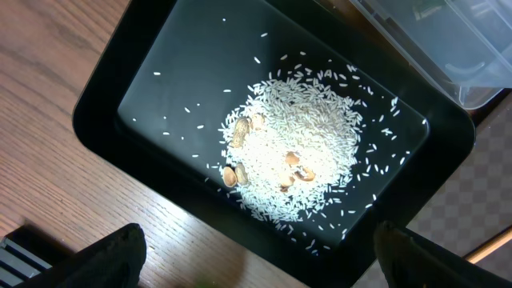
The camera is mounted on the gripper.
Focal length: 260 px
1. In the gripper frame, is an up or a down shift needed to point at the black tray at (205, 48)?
Up.
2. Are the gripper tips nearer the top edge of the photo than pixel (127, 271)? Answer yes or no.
Yes.
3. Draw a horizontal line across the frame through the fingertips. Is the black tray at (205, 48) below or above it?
Above.
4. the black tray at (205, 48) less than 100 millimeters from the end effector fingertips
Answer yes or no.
No.
